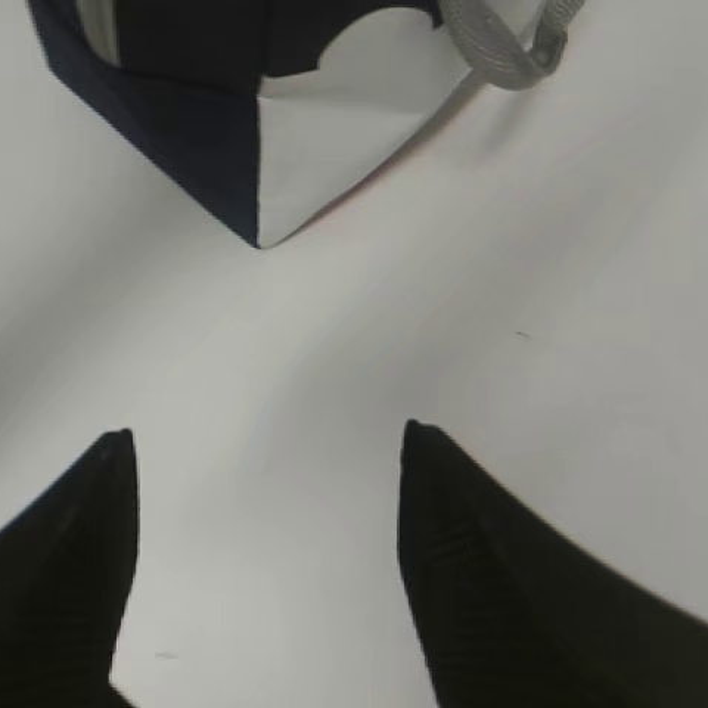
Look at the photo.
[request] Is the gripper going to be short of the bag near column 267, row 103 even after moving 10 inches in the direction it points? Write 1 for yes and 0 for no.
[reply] 0
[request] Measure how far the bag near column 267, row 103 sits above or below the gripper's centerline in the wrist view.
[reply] up 1.6 inches
